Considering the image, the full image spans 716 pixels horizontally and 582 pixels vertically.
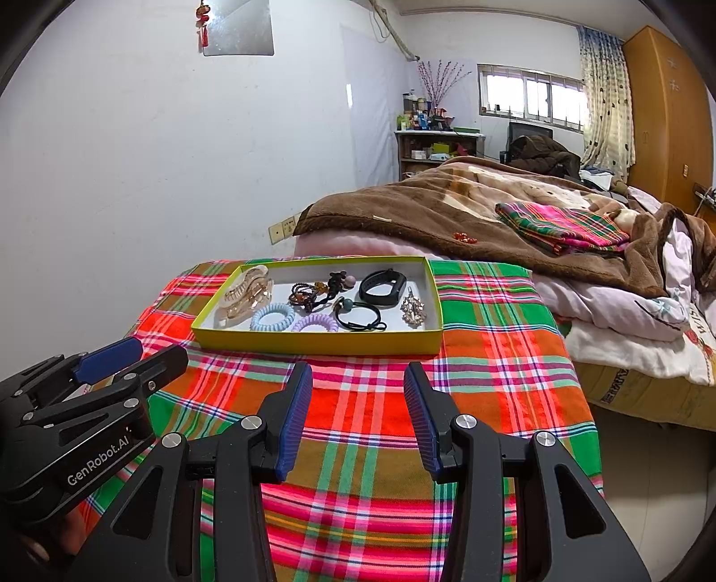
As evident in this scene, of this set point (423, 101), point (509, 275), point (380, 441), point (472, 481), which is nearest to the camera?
point (472, 481)

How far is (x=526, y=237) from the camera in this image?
1.889ft

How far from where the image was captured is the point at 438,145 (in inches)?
79.50

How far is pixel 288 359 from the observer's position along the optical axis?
272 mm

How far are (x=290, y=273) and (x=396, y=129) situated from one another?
2.220 meters

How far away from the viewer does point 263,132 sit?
102.8 cm

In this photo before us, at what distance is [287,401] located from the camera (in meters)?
0.091

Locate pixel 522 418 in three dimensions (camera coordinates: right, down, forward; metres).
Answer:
(0.139, 0.099, 0.184)

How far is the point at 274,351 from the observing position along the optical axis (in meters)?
0.278

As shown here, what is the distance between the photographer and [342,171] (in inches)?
62.69

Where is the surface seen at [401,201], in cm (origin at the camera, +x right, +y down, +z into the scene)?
(10.6, -23.3, 61.5)

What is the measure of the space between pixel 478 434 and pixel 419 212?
582 millimetres

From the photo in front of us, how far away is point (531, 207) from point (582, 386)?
20.91 inches

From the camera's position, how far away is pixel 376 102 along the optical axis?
168.4 cm

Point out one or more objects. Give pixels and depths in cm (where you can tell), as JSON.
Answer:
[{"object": "shallow yellow tray", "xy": [313, 345], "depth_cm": 26.5}, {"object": "silver brooch", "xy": [413, 309], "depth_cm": 31.6}, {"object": "blue coil tie", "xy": [272, 317]}, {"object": "purple coil tie", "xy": [314, 319]}, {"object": "black band", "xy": [383, 287]}]

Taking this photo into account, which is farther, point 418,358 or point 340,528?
point 418,358

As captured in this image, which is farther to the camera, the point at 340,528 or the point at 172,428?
the point at 172,428

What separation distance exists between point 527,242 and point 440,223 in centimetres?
22.7
